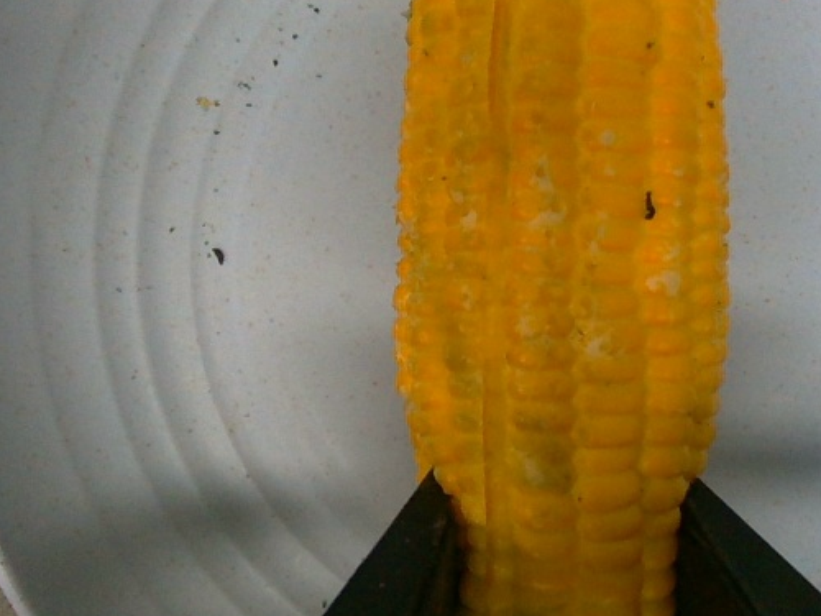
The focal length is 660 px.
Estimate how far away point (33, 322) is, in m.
0.102
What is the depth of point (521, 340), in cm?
7.8
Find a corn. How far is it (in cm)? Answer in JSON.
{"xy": [560, 298], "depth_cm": 7.7}
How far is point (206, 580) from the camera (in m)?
0.113
